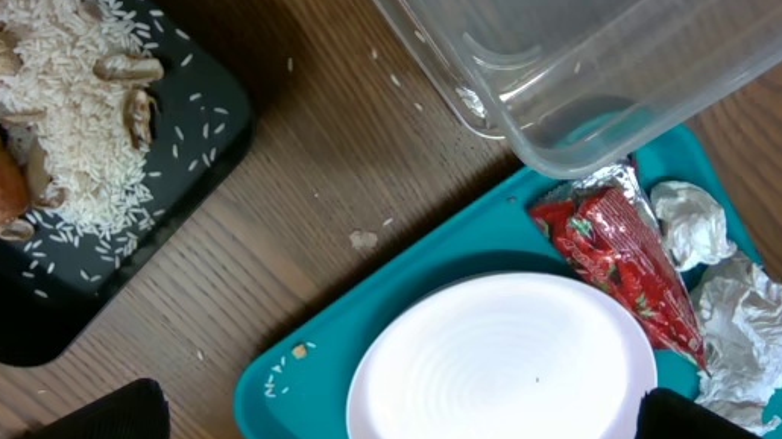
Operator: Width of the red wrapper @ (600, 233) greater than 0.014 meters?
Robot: Yes.
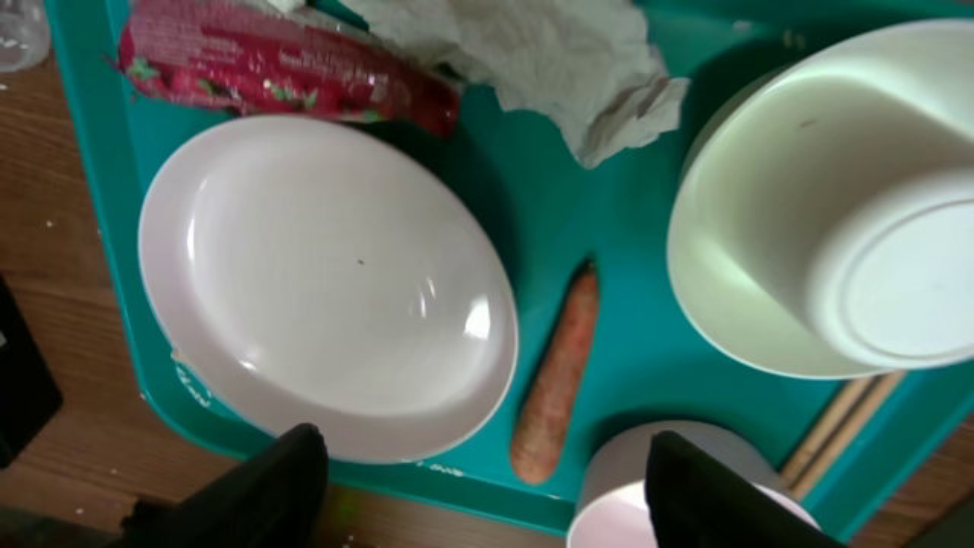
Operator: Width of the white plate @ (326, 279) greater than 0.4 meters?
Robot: No.
